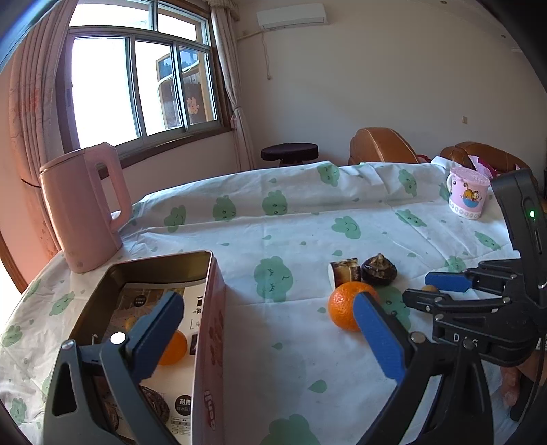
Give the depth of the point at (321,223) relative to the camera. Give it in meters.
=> 0.325 m
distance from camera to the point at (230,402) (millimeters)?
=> 118 mm
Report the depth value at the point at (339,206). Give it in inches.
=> 14.0 in
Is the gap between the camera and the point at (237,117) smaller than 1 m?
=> no
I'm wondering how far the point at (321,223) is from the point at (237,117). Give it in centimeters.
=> 213.4 cm
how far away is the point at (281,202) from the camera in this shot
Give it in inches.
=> 14.3 in
